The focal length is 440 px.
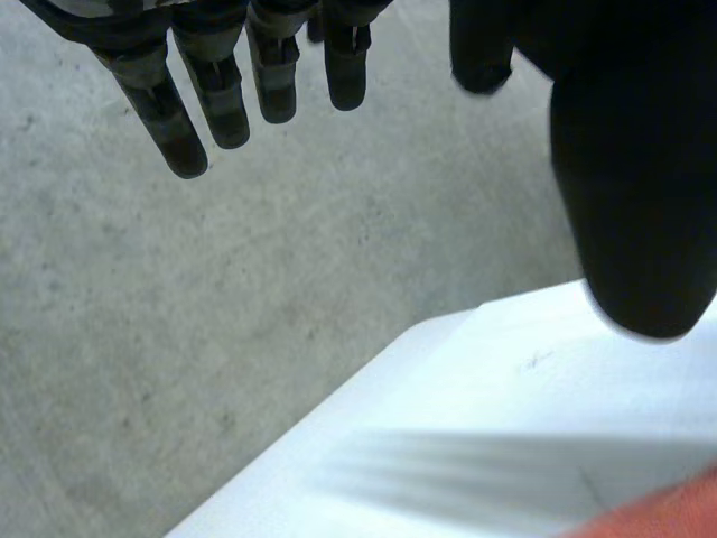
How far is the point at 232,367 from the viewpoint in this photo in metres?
0.682

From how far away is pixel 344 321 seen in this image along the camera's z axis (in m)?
0.836

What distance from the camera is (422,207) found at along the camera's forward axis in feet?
3.470

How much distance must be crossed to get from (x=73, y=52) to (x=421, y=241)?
731mm

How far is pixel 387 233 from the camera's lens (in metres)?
0.964

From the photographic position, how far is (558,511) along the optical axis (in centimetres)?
28.9

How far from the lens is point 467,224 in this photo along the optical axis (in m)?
1.156

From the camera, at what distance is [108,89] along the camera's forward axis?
667mm

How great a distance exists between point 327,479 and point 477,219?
2.867 ft

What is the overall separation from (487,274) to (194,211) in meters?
0.763

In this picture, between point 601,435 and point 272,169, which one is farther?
point 272,169

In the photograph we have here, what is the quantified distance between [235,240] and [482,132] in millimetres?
893

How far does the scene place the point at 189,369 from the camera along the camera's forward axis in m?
0.643

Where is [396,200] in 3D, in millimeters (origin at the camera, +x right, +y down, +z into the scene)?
(83, -166, 1008)

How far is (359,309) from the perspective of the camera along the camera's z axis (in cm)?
86.4

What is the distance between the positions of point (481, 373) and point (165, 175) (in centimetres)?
55.5

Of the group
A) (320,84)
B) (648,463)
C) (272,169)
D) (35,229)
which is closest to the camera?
(648,463)

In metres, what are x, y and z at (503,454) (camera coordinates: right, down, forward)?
(0.123, 0.155, 0.373)

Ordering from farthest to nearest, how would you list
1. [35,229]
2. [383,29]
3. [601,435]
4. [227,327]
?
1. [383,29]
2. [227,327]
3. [35,229]
4. [601,435]

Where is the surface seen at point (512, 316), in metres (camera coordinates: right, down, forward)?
(0.233, 0.067, 0.670)

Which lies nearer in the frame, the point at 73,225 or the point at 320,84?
the point at 73,225

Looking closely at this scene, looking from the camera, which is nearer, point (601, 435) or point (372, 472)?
point (601, 435)

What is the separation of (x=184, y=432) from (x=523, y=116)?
1.433 meters
